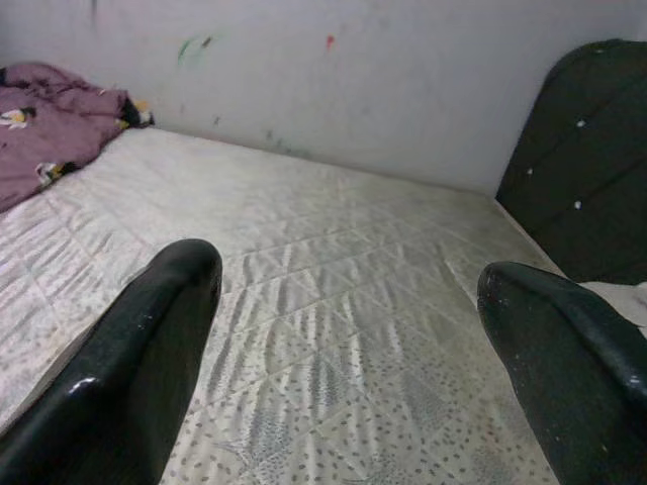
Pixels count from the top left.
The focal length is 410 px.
**Report the depth value at the point at (425, 247). In cm, please.**
Roughly 104cm.

**Report the depth value at the point at (206, 313). In cm, please.**
Roughly 9cm.

**Report the depth value at the point at (462, 252). In cm, please.**
Roughly 106cm.

**Report the depth value at the point at (115, 122). In cm, please.**
Roughly 126cm.

